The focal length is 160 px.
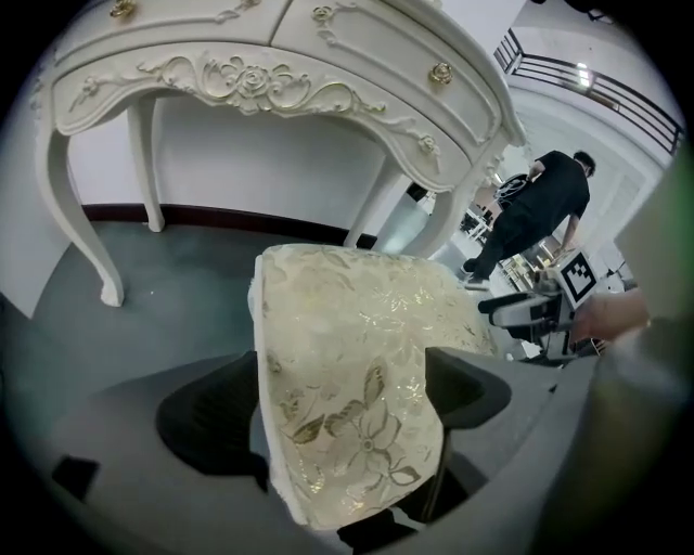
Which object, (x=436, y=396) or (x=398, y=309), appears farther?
(x=398, y=309)

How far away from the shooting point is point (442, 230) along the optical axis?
34.8 cm

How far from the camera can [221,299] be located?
441 mm

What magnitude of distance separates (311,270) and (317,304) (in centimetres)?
3.4

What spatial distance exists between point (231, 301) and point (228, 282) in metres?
0.079

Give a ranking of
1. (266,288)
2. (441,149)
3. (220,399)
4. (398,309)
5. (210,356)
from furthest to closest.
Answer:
(210,356) > (441,149) > (398,309) > (266,288) > (220,399)

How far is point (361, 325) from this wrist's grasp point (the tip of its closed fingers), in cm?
2.6

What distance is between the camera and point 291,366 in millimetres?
97

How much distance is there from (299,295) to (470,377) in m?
0.126

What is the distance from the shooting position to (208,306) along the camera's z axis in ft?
1.351

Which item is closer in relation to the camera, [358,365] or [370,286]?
[358,365]

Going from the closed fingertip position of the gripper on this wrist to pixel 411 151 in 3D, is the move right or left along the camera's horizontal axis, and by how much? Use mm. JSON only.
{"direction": "right", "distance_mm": 96}

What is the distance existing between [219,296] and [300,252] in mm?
459

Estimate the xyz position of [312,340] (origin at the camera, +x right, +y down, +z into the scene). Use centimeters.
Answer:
(-2.2, 4.7, 11.2)

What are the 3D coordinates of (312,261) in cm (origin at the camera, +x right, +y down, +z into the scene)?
(-3.0, -1.3, 15.7)

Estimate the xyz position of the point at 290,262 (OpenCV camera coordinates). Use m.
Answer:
(-0.050, -0.011, 0.149)

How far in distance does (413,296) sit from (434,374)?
0.099 meters

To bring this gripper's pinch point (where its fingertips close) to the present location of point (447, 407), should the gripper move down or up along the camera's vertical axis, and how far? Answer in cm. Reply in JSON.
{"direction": "down", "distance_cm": 2.9}

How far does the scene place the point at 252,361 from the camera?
0.084m

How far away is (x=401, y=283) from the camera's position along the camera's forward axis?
0.610 ft

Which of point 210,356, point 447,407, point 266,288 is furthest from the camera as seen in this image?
point 210,356

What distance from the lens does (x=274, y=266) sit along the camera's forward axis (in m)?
0.143

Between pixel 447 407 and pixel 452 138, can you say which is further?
pixel 452 138

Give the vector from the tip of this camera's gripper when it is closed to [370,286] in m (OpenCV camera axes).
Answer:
(0.019, -0.042, 0.055)

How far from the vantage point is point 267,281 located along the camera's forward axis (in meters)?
0.133

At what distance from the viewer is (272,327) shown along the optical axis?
11.1 cm

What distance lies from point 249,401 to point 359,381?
0.072 metres
